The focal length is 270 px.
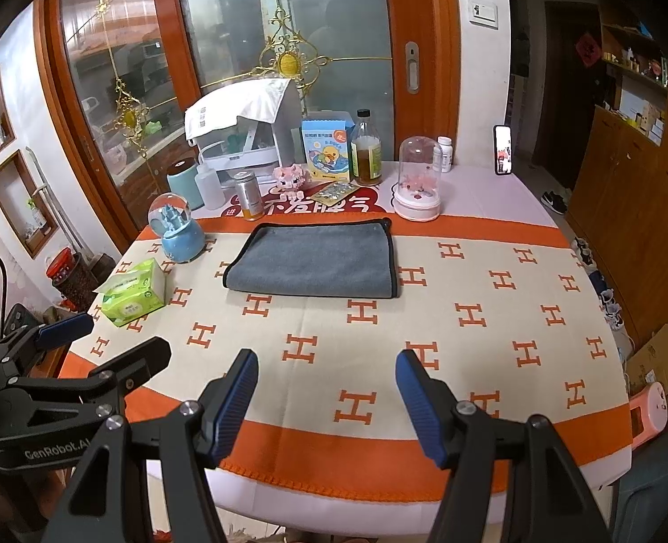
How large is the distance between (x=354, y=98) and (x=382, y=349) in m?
0.713

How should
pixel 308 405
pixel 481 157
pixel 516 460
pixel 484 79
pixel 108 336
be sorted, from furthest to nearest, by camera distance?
pixel 481 157 → pixel 484 79 → pixel 108 336 → pixel 308 405 → pixel 516 460

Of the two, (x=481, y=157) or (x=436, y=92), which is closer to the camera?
(x=436, y=92)

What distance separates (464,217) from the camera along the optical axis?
1.847ft

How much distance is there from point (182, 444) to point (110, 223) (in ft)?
5.194

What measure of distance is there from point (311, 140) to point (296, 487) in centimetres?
71.8

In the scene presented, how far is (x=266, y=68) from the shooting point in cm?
62.8

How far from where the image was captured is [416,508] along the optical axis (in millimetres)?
213

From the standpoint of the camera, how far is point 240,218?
2.080ft

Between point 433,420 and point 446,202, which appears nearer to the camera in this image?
point 433,420

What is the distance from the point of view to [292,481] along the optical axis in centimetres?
24.9

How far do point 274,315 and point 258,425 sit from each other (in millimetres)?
177

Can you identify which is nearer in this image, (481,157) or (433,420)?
(433,420)

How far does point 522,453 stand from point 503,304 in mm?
402

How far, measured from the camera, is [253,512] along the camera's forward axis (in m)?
0.219

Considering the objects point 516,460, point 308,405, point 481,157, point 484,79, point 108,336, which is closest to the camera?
point 516,460

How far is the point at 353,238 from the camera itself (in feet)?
1.691

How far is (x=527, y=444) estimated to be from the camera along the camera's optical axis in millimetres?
60

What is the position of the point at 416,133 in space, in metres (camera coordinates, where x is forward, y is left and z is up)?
(0.735, -0.253, 0.423)

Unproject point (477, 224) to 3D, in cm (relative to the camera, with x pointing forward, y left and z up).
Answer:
(54.3, -32.0, 10.7)

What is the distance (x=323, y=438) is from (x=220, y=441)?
0.263 metres

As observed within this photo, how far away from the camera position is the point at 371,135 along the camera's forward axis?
1.955 ft

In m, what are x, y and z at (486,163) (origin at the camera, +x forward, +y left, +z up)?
(0.740, -0.496, 0.355)
